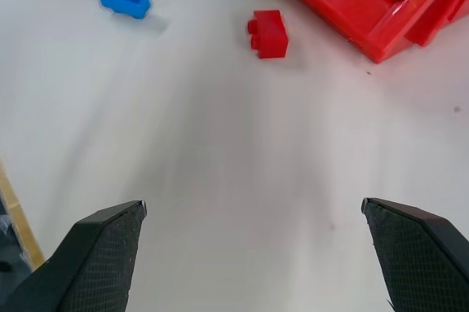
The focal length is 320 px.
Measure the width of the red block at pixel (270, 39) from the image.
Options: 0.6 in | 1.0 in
1.0 in
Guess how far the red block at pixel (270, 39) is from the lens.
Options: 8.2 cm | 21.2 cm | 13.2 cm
21.2 cm
